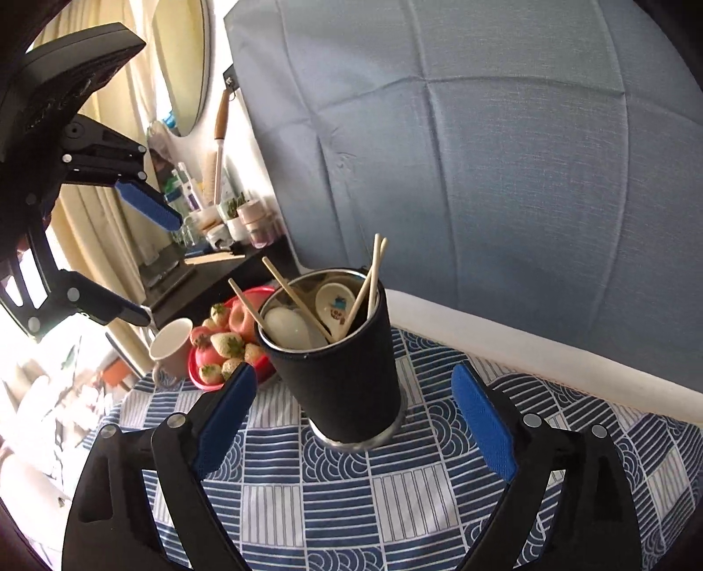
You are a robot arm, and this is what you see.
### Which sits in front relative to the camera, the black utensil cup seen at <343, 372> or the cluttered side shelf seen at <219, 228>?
The black utensil cup, it seems.

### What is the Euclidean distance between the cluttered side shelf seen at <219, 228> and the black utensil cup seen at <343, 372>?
About 60.8 cm.

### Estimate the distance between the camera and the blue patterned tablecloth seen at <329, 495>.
It's about 21.5 cm away.

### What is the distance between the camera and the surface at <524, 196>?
I'd say 21.8 cm.

